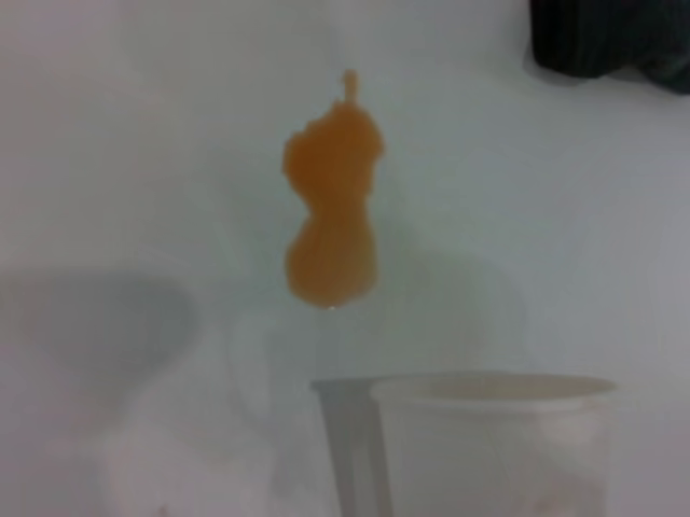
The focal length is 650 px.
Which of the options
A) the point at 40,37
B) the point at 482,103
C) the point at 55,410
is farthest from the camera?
the point at 482,103

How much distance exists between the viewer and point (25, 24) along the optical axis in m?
0.224

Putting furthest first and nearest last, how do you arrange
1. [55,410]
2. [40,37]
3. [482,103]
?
[482,103] → [40,37] → [55,410]

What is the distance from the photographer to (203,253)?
224 mm

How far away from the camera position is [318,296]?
9.10 inches

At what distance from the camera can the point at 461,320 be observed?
0.244 metres

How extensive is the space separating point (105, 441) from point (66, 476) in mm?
14

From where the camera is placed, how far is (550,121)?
0.275 metres

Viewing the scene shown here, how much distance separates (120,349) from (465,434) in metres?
0.120

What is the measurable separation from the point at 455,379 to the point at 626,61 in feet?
0.500

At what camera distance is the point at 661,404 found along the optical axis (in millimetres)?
259

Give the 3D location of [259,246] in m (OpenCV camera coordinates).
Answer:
(-0.028, -0.005, 0.229)

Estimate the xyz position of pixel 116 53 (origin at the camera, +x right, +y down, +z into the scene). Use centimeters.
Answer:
(-7.7, -7.3, 23.1)

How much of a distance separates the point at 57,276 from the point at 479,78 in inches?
6.98

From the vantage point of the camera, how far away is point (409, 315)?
0.239m

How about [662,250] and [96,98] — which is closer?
[96,98]

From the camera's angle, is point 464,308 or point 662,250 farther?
point 662,250

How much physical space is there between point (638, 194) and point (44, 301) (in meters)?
0.233

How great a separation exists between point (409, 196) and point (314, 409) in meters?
0.087

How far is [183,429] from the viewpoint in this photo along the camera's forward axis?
0.210 meters

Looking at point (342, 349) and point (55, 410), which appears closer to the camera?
point (55, 410)

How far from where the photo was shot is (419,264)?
24.5 centimetres

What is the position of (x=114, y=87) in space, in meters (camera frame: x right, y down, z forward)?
(-0.077, -0.060, 0.228)
